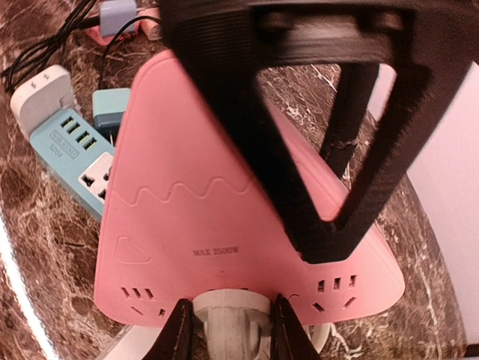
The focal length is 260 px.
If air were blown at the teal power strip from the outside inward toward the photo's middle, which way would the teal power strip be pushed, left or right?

right

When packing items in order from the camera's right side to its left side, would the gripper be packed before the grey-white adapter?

yes

